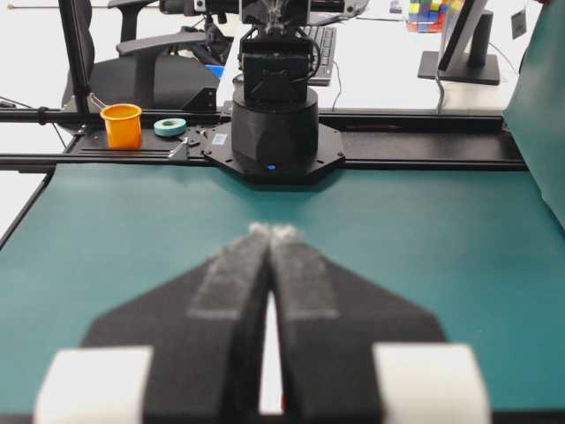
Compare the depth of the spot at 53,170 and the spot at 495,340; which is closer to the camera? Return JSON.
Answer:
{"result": "spot at 495,340"}
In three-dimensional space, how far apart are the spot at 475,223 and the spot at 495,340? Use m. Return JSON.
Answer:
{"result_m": 0.216}
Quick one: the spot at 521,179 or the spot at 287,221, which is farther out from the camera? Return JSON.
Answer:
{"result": "spot at 521,179"}
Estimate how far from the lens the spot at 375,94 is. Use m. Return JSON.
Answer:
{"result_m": 1.122}
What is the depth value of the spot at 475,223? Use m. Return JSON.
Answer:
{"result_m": 0.725}
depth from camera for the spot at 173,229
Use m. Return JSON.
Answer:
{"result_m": 0.689}
